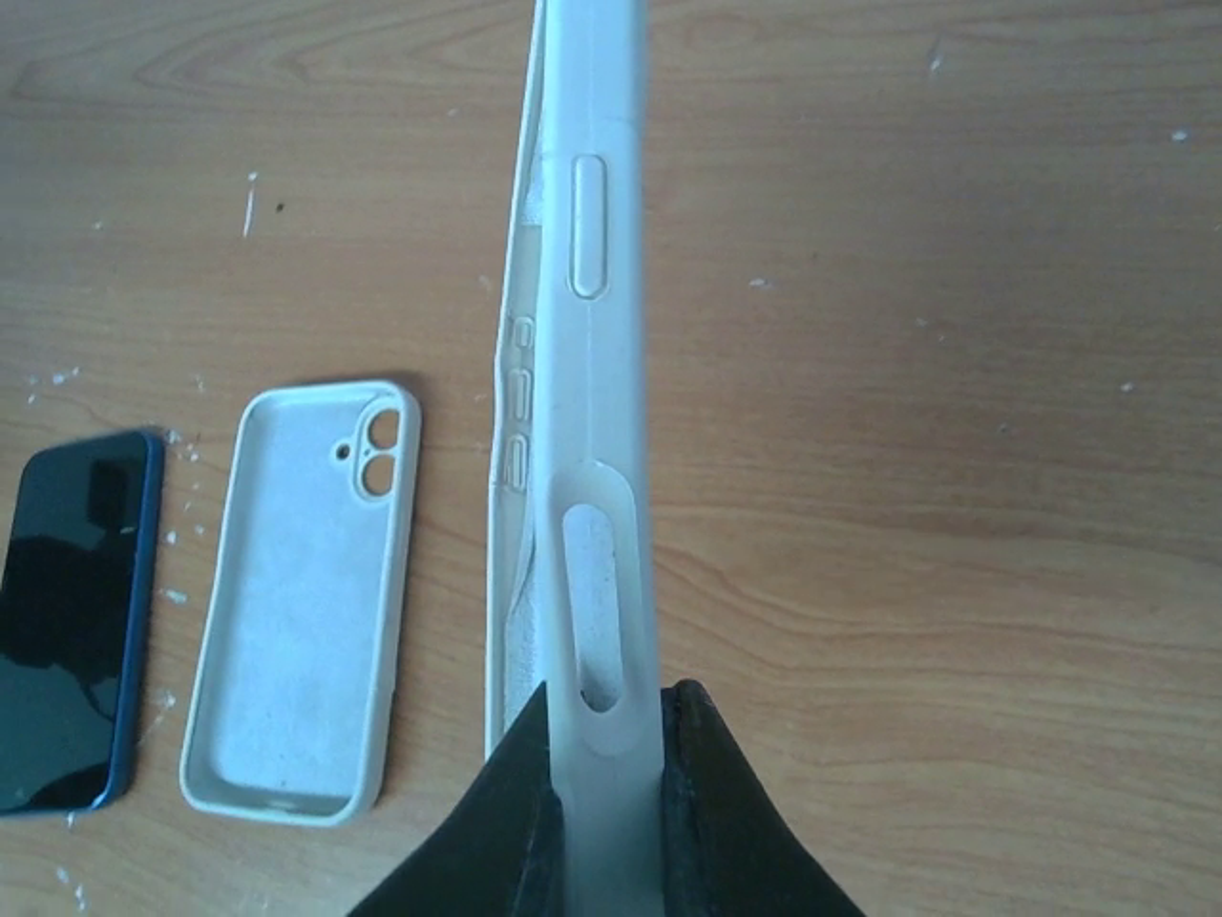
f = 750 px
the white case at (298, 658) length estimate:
15.3 centimetres.
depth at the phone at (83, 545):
30.2 centimetres.
